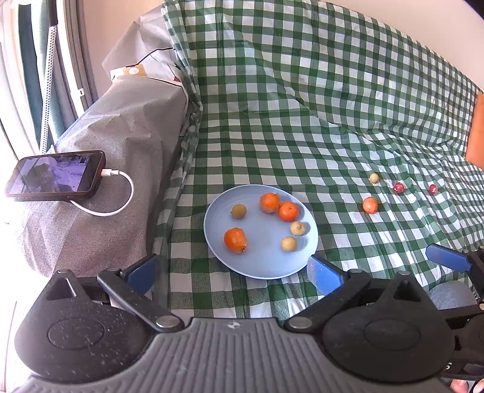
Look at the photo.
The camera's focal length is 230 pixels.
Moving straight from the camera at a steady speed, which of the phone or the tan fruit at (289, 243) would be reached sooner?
the phone
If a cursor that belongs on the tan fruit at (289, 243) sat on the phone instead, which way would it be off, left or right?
left
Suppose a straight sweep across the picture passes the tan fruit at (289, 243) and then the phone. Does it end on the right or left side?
left
